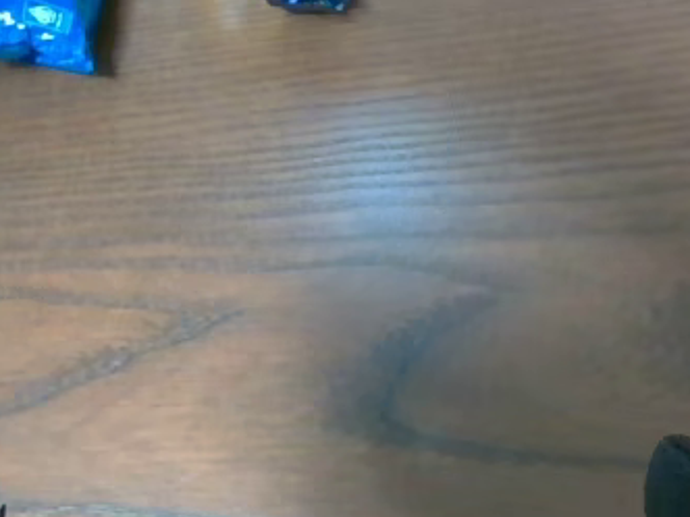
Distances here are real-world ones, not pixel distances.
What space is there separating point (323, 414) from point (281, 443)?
15 millimetres

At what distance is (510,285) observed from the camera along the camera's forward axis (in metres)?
0.21

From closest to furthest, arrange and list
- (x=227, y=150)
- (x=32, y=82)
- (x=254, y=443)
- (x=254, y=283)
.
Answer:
(x=254, y=443), (x=254, y=283), (x=227, y=150), (x=32, y=82)

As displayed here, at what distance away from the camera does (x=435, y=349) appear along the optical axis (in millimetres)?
204

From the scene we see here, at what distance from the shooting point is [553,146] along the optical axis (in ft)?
0.75

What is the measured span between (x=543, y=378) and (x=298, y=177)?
10.3 centimetres

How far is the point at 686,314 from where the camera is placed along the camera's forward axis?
0.659 ft

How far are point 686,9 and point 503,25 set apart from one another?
6.4 centimetres

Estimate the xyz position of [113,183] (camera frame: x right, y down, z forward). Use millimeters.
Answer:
(-84, -27, 240)

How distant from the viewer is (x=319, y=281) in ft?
0.71

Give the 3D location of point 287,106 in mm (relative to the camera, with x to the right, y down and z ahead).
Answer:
(-21, -56, 246)

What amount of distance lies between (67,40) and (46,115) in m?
0.03

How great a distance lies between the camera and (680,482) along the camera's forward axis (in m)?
0.09

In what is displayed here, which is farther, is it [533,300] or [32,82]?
[32,82]

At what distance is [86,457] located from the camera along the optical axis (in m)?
0.20

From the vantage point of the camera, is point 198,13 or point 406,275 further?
point 198,13

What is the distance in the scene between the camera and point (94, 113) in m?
0.25

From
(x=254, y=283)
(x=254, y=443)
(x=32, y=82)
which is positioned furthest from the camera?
(x=32, y=82)

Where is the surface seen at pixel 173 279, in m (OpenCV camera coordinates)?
(-0.057, 0.007, 0.222)

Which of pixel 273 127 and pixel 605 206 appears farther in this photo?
pixel 273 127

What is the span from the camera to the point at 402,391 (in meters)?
0.20

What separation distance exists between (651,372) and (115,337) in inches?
6.39

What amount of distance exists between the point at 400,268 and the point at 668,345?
0.263 feet
